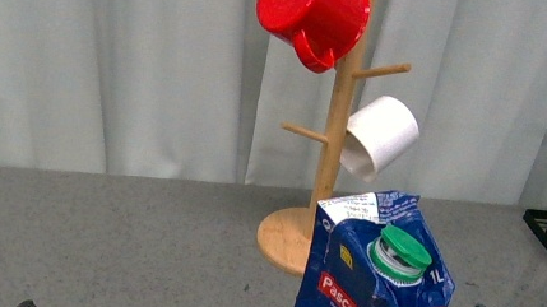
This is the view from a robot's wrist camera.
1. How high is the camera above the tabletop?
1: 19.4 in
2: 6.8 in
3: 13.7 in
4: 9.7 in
3
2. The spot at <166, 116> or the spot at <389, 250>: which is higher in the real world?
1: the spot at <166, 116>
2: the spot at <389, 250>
2
